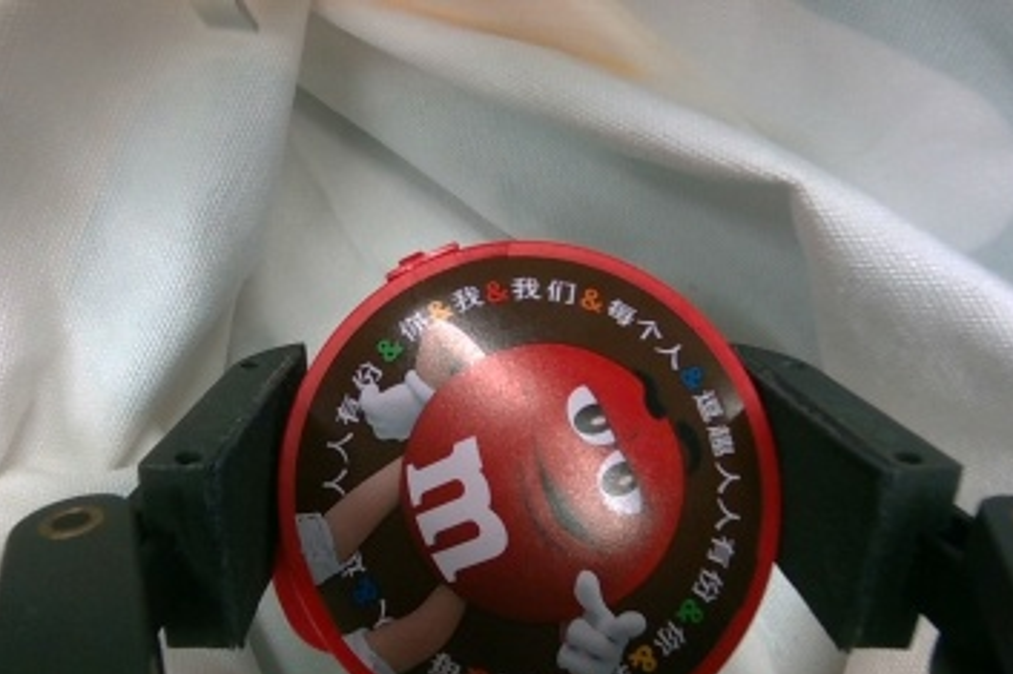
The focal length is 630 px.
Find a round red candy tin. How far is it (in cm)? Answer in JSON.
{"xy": [529, 486], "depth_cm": 7.6}
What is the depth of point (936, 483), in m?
0.062
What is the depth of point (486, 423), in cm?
7.8
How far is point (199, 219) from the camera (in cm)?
11.7
